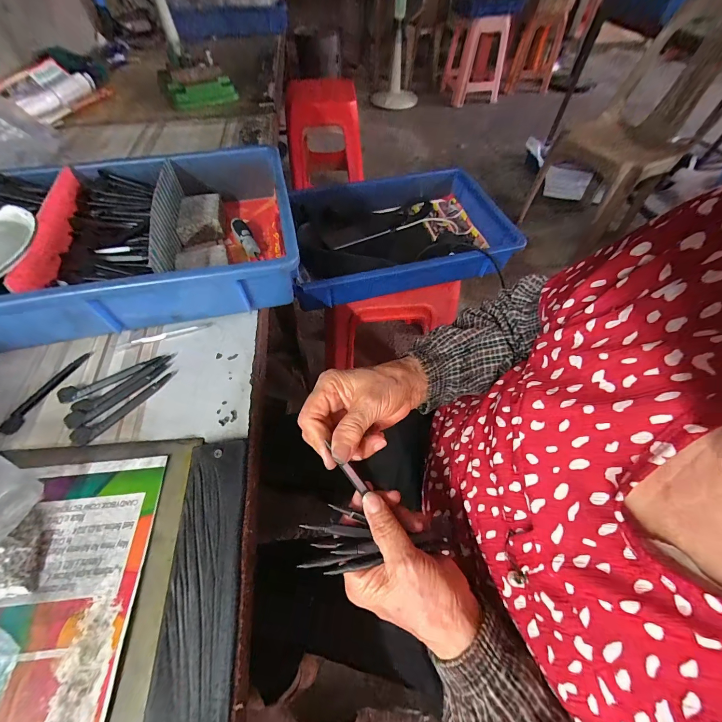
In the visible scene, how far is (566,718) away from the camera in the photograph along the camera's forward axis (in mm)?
205

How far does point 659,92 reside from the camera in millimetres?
1304

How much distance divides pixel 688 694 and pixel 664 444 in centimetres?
11.5

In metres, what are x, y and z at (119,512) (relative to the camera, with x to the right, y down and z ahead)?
(-0.202, 0.127, 0.261)

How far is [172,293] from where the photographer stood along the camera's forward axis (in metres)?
0.334

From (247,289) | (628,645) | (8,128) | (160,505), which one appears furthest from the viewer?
(8,128)

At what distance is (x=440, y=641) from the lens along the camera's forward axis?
20.9 cm

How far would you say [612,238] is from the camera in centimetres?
154.9

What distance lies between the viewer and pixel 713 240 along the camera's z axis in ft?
0.550

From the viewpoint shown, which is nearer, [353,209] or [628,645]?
[628,645]

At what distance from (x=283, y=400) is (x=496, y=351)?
2.557 ft

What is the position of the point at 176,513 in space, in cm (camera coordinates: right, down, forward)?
(-15.4, 12.7, 26.1)

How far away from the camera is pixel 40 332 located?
1.130 feet

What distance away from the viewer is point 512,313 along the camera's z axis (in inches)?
13.76

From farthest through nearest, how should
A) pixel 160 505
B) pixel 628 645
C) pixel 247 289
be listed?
pixel 247 289 → pixel 160 505 → pixel 628 645

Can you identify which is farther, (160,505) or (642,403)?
(160,505)

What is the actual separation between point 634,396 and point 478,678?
0.672ft

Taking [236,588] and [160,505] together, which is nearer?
[236,588]

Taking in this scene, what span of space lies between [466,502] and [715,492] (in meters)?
0.172

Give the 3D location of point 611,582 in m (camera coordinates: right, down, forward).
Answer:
(0.140, 0.124, 0.175)

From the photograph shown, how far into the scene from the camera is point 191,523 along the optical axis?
249 millimetres

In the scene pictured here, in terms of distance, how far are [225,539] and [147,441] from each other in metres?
0.128

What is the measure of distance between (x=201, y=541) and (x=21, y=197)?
1.765ft
